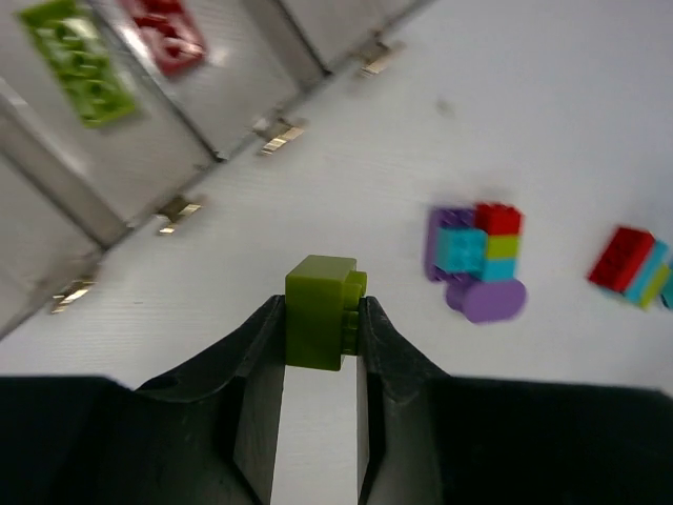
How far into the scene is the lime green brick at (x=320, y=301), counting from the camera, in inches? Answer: 5.0 in.
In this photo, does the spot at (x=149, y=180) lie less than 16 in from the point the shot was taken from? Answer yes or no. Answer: Yes.
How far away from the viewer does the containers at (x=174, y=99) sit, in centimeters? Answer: 26.5 cm.
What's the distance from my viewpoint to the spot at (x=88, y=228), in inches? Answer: 10.6 in.
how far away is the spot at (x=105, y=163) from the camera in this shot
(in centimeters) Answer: 26.4 cm.
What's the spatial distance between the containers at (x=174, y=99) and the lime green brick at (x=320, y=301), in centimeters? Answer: 20.6 cm.
